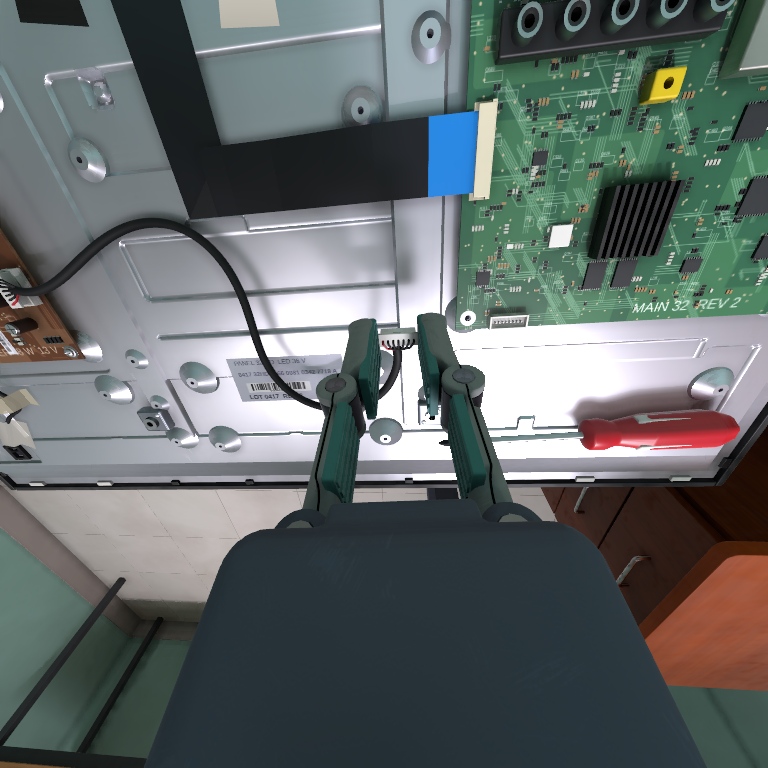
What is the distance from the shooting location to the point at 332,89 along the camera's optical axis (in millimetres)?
130

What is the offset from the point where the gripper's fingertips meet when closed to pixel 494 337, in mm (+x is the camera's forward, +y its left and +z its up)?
(48, -63, 16)

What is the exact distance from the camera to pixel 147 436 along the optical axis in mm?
247

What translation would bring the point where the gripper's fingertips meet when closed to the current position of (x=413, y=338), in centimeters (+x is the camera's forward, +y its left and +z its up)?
(0.9, -0.8, 0.9)

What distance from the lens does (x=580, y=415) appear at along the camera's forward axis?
0.21 metres

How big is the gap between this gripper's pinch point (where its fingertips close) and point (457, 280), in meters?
0.06

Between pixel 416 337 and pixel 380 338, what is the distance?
1.8cm

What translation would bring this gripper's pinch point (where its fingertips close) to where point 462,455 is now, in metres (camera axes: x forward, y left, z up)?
(-0.052, -0.016, -0.034)

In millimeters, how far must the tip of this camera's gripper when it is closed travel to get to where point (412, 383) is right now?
69

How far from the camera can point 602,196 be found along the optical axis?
136 millimetres

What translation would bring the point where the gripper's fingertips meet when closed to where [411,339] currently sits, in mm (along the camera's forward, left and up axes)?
(9, -7, 9)

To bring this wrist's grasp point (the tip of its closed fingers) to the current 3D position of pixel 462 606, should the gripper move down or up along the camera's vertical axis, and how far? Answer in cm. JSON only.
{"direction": "down", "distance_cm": 4.7}

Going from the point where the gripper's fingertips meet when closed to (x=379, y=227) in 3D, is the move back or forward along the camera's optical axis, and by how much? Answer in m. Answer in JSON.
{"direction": "forward", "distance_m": 0.022}

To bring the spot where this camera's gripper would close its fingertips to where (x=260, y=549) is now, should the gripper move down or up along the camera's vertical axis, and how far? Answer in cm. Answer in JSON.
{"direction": "down", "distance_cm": 4.4}

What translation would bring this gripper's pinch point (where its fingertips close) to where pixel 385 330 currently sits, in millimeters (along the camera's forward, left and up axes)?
(14, 6, 14)

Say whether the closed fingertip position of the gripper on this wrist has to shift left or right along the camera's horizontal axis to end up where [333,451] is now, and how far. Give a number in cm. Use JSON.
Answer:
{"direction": "left", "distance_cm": 2.2}

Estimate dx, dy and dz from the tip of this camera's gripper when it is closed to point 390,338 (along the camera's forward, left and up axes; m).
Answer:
(0.009, 0.004, 0.009)

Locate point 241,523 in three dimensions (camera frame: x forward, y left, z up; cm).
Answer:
(150.5, 73.9, -72.4)
